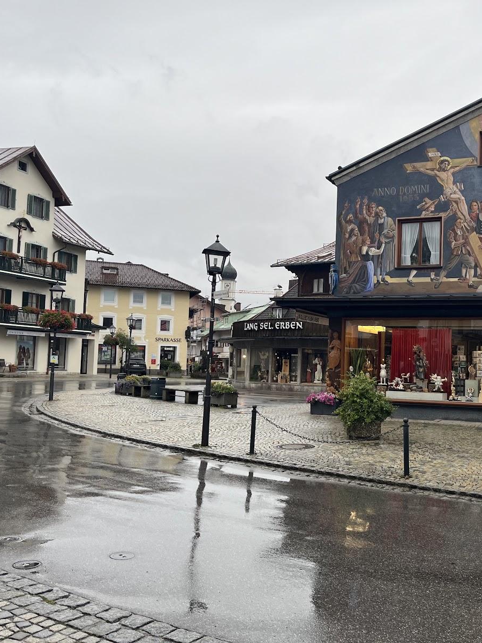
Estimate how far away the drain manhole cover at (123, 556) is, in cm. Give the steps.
Endpoints: (109, 556), (134, 556)
Physical size: about 24.3 cm
Size in pixels = 134 - 109 = 25 px
Focal length: about 640 px
Distance = focal length * physical size / size in pixels = 640 * 24.3 / 25 = 622.1 cm
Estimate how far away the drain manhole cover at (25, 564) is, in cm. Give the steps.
Endpoints: (12, 564), (41, 564)
Physical size: about 25.7 cm
Size in pixels = 41 - 12 = 29 px
Distance = focal length * physical size / size in pixels = 640 * 25.7 / 29 = 567.2 cm
